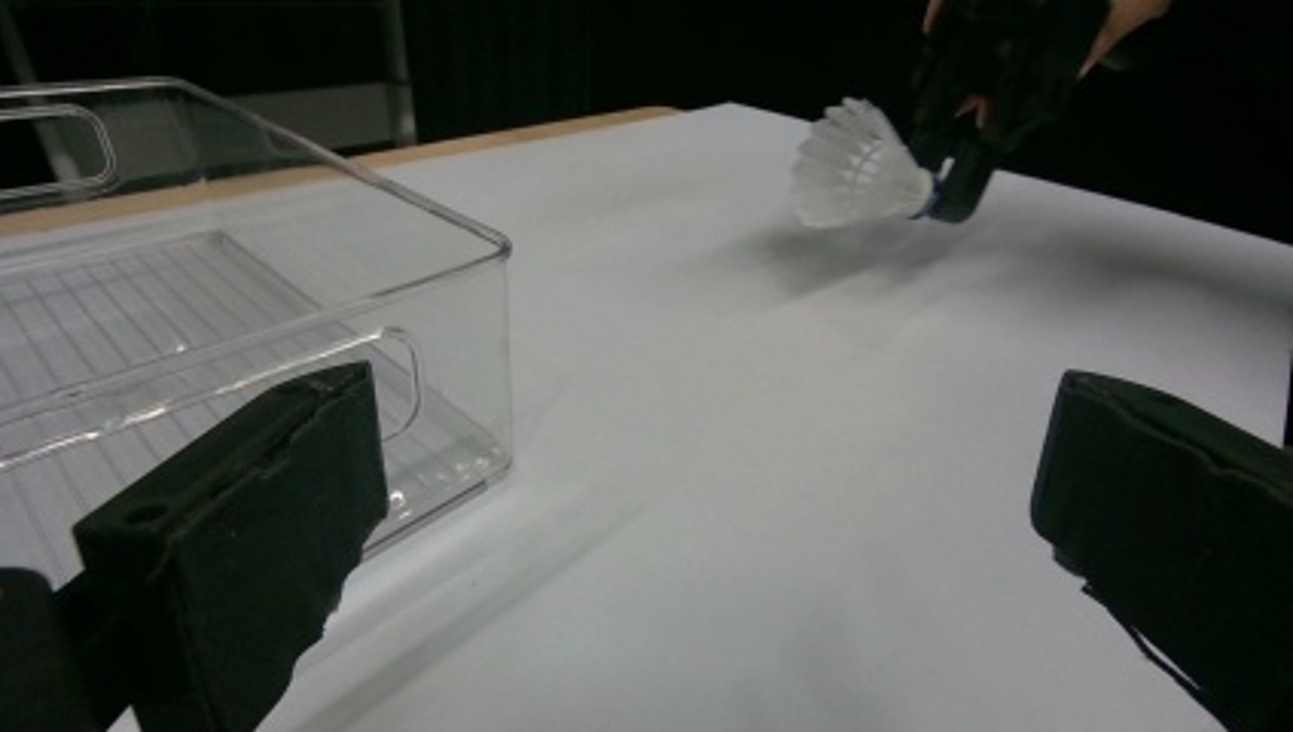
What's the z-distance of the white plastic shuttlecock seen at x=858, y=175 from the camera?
33.2 cm
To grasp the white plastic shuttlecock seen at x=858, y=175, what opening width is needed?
5.7 cm
